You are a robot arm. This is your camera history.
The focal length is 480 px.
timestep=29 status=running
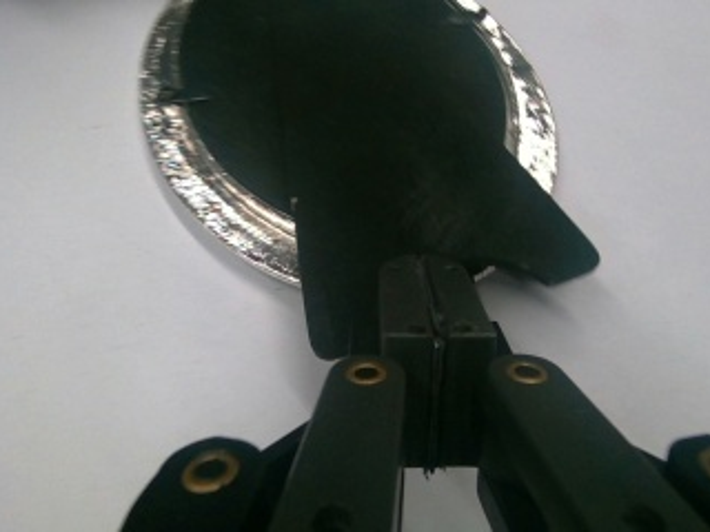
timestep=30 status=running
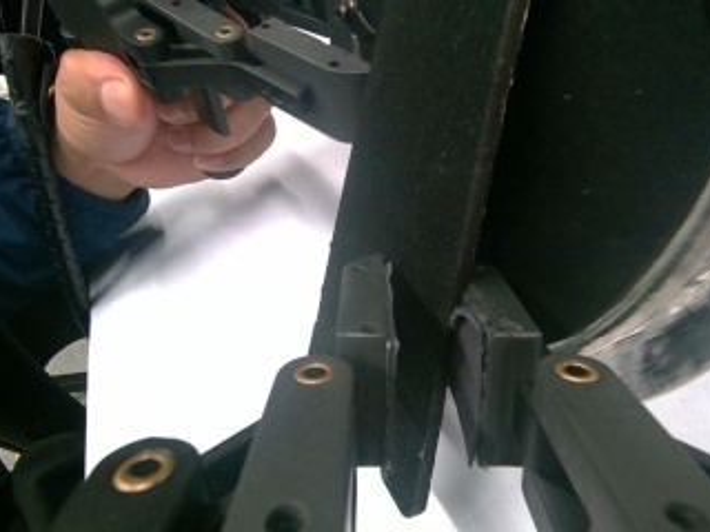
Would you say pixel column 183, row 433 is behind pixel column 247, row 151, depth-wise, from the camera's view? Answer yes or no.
no
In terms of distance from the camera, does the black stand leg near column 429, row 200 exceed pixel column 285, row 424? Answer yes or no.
yes
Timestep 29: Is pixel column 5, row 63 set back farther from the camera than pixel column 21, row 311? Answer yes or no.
yes
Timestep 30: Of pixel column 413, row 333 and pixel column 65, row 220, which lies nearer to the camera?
pixel column 413, row 333
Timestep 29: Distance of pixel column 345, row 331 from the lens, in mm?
around 95 millimetres
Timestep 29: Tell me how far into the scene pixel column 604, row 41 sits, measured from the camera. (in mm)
around 179 millimetres
